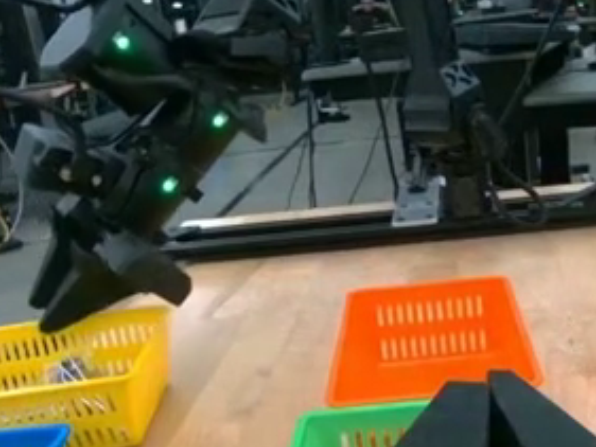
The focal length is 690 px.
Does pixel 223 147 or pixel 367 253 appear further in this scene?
pixel 367 253

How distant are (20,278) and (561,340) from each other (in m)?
3.316

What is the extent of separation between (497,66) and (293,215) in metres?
0.474

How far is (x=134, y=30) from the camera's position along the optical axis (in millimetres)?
469

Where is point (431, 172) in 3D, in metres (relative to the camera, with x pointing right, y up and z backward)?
(0.161, 0.061, -0.815)

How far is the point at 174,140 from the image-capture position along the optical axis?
503 mm

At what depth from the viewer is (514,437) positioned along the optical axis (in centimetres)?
7.8

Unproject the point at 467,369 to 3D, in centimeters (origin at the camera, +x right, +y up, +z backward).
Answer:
(11.7, -10.1, -45.8)

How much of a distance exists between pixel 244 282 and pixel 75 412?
0.949 ft

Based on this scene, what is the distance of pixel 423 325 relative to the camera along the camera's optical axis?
1.561 feet

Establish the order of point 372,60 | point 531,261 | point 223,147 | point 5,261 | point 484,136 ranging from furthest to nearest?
point 5,261, point 372,60, point 484,136, point 531,261, point 223,147

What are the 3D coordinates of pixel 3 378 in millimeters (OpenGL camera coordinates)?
(-211, -114, -535)

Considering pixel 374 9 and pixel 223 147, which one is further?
pixel 374 9

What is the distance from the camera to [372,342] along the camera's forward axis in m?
0.472

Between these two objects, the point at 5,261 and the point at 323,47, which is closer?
the point at 323,47

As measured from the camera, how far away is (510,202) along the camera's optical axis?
0.759 metres

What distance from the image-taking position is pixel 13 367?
53.6 cm

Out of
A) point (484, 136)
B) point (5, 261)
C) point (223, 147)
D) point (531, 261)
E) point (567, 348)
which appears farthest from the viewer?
point (5, 261)

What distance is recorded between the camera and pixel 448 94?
67.5 cm

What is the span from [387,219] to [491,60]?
0.466 meters

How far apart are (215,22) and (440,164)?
0.310 meters

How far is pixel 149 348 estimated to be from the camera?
1.535 ft

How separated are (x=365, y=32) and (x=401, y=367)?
0.947m
